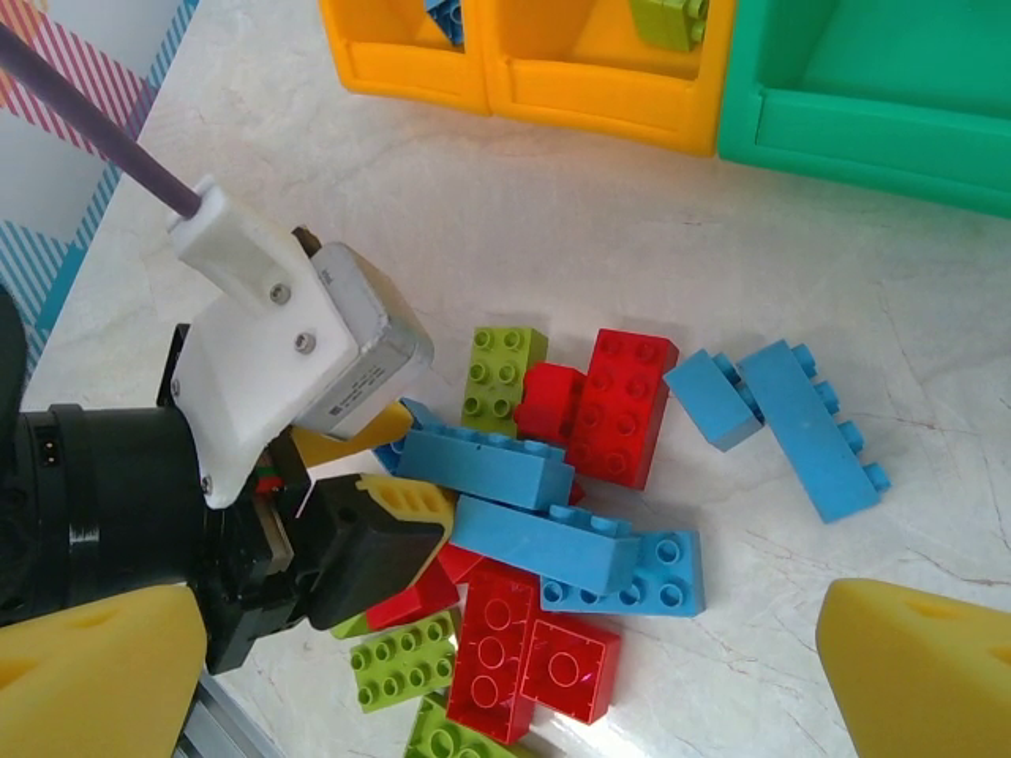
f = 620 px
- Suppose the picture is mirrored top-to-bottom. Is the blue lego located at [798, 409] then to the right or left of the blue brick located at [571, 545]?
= right
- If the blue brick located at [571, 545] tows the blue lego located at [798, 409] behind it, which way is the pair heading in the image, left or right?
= left
